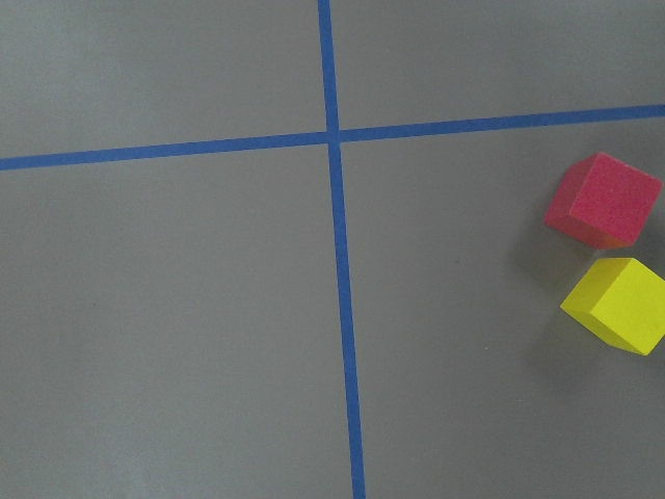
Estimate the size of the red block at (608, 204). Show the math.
Real span ≈ 6.3 cm
Edge pixels: (562, 182), (644, 222)
Span in the image = sqrt((644 - 562)^2 + (222 - 182)^2) = 91 px
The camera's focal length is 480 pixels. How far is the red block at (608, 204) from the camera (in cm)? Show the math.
Distance = focal length * real span / span in the image = 480 * 6.3 / 91 = 33.2 cm
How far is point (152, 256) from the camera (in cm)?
39.4
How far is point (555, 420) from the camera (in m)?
0.379
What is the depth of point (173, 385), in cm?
39.1
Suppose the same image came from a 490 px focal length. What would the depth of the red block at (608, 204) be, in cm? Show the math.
Distance = focal length * real span / span in the image = 490 * 6.3 / 91 = 33.9 cm
